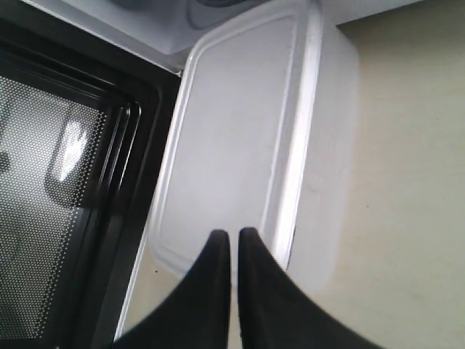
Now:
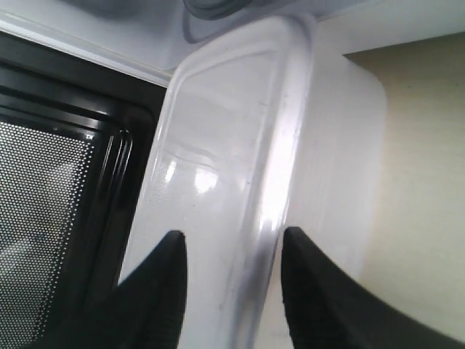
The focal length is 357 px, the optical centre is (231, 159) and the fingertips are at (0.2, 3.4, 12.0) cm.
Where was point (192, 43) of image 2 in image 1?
[198, 29]
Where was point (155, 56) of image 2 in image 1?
[162, 42]
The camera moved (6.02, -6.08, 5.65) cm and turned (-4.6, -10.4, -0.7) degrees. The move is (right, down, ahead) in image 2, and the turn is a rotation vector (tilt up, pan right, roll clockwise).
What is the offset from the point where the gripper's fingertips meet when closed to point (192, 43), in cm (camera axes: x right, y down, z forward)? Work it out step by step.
Match in image 1: (198, 29)
Lens distortion: small
With the camera's turn undone = (198, 29) rotated by (4.6, 10.4, 0.7) degrees = (265, -5)
Shift in x = 265 - 192 = 73 px
Pixels from centre = 265 - 231 = 34 px
Depth = (focal length × move right - pixels from centre × move ahead) / shift = (357 × 6.02 - 34 × 5.65) / 73 = (2149.14 - 192.1) / 73 = 1957.04 / 73 = 26.8 cm
Right of the camera = (x - centre x) × depth / focal length = (192 - 231) × 26.8 / 357 = -2.9 cm
Down from the camera = (y - centre y) × depth / focal length = (43 - 159) × 26.8 / 357 = -8.7 cm
From the fingertips = (right, down, depth) - fingertips = (-2.9, -8.7, 26.8) - (0.2, 3.4, 12.0) = (-3.1, -12.1, 14.8) cm
If I closed now, would that point be between the fingertips? no
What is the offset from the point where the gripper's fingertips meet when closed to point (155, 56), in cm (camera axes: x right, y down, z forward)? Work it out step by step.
Match in image 1: (162, 42)
Lens distortion: small
With the camera's turn undone = (162, 42) rotated by (4.6, 10.4, 0.7) degrees = (228, 11)
Shift in x = 228 - 155 = 73 px
Pixels from centre = 228 - 231 = -3 px
Depth = (focal length × move right - pixels from centre × move ahead) / shift = (357 × 6.02 - (-3) × 5.65) / 73 = (2149.14 - (-16.95)) / 73 = 2166.09 / 73 = 29.7 cm
Right of the camera = (x - centre x) × depth / focal length = (155 - 231) × 29.7 / 357 = -6.3 cm
Down from the camera = (y - centre y) × depth / focal length = (56 - 159) × 29.7 / 357 = -8.6 cm
From the fingertips = (right, down, depth) - fingertips = (-6.3, -8.6, 29.7) - (0.2, 3.4, 12.0) = (-6.5, -12.0, 17.7) cm
If I closed now, would that point be between the fingertips? no
